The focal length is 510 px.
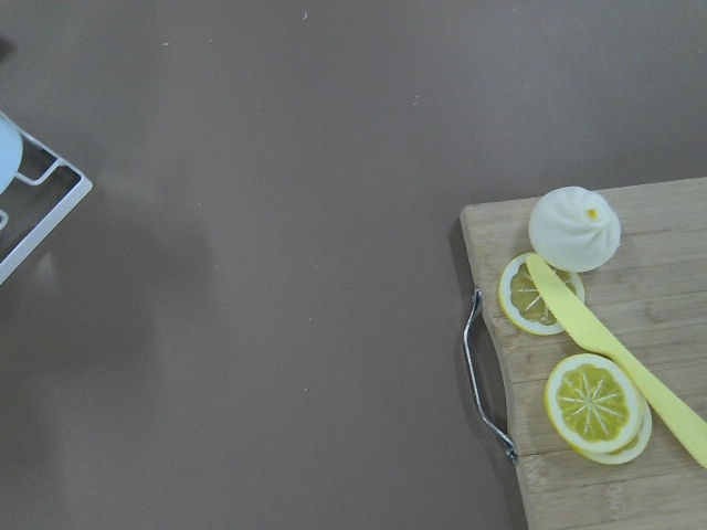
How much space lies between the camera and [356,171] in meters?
0.396

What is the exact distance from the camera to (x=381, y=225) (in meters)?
0.383

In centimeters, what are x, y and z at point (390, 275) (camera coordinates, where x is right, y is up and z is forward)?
(2.6, -0.5, 37.1)

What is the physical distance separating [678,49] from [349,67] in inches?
11.11

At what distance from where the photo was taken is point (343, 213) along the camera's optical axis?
385mm

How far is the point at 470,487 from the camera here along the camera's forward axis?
12.99 inches

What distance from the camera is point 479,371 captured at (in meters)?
0.352

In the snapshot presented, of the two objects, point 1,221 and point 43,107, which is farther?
point 43,107

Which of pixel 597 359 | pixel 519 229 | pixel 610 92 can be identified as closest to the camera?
pixel 597 359

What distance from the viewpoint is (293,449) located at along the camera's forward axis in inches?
13.19

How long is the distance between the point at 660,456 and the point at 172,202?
0.374m

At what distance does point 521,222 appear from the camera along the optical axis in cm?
36.7

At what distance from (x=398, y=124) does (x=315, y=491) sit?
0.907ft

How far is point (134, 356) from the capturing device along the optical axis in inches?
13.83

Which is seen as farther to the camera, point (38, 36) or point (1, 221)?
point (38, 36)

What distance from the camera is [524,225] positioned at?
36.7 centimetres

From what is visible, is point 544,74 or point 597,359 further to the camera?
point 544,74

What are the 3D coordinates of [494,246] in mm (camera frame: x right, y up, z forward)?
(99, 15, 362)

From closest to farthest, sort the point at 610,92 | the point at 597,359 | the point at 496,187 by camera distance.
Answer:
1. the point at 597,359
2. the point at 496,187
3. the point at 610,92

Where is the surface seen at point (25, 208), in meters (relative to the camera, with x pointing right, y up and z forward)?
(-0.243, 0.044, 0.379)

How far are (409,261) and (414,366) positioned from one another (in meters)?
0.076

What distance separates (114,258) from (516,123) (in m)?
0.325

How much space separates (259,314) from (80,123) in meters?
0.214
